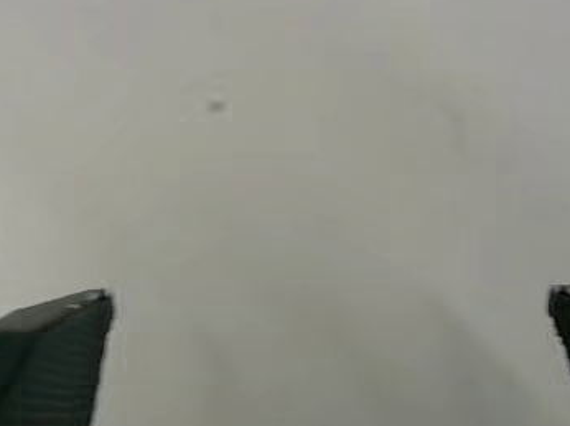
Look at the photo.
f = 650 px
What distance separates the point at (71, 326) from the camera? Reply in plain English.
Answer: In this image, the depth of the point at (71, 326) is roughly 82 mm.
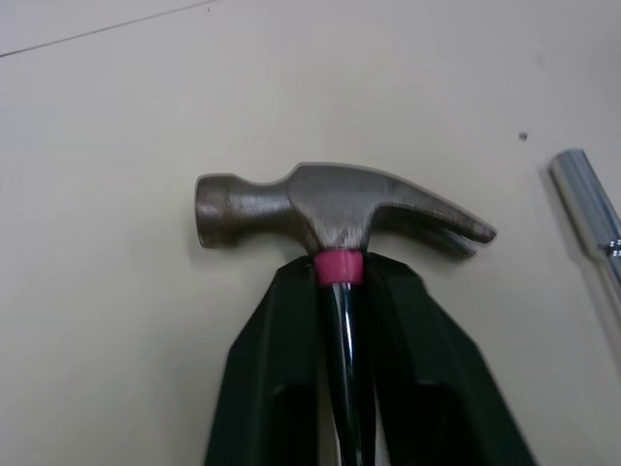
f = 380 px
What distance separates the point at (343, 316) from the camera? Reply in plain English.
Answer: In this image, the depth of the point at (343, 316) is roughly 86 mm.
